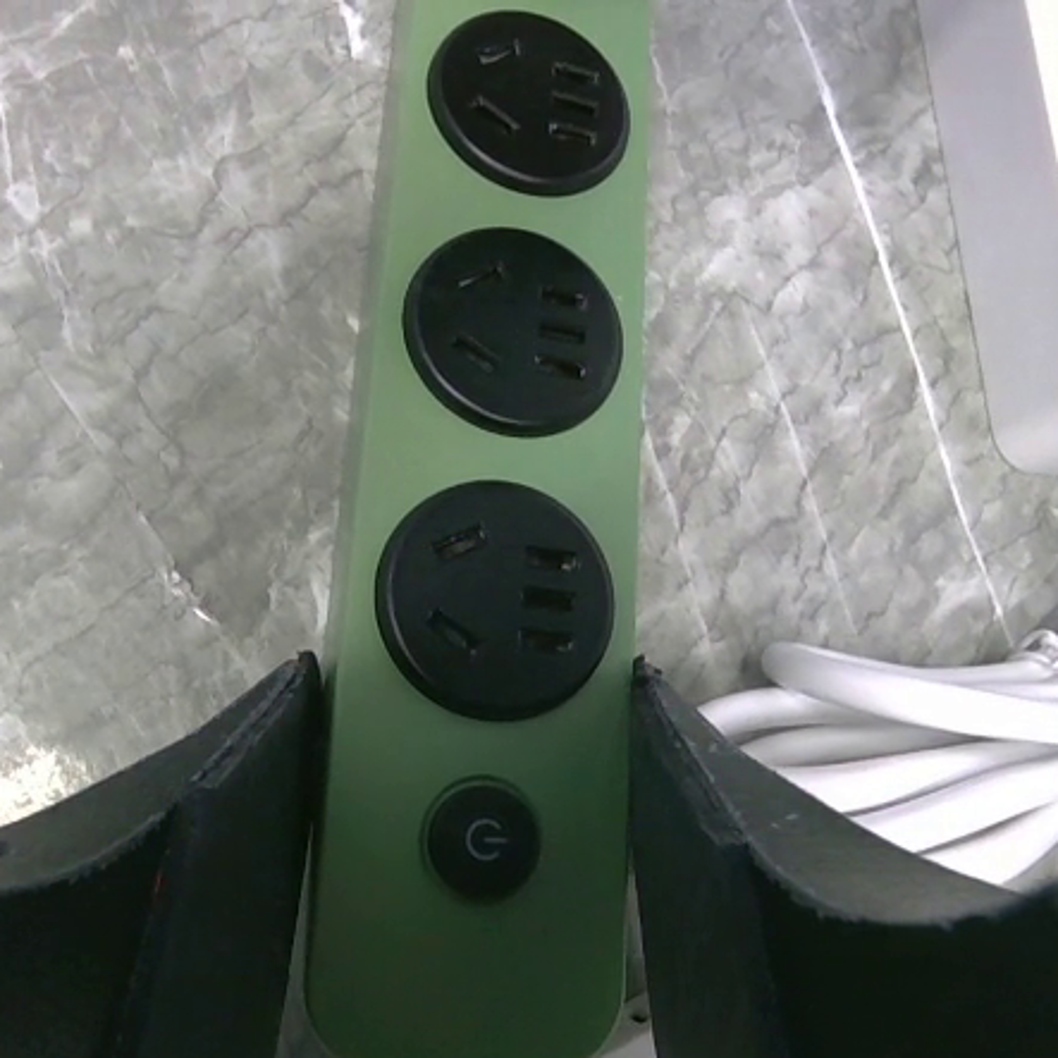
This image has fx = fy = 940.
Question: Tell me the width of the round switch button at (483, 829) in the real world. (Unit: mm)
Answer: ~15 millimeters

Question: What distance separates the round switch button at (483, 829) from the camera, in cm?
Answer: ~13 centimeters

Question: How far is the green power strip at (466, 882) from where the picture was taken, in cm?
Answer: ~12 centimeters

